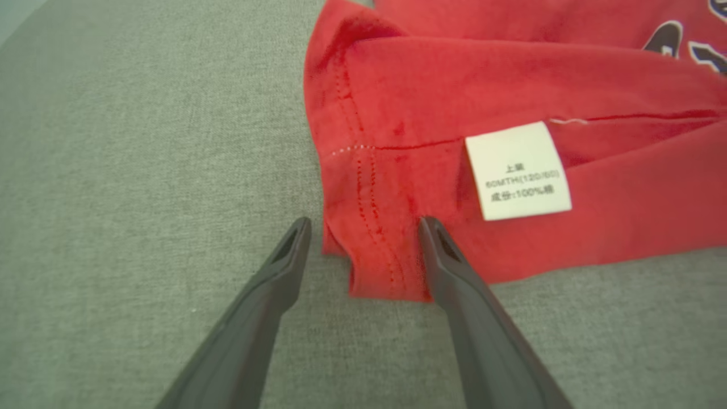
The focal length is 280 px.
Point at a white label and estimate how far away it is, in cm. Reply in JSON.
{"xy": [521, 182], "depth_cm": 8.2}
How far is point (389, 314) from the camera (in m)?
0.09
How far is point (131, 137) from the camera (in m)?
0.12
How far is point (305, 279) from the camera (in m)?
0.09
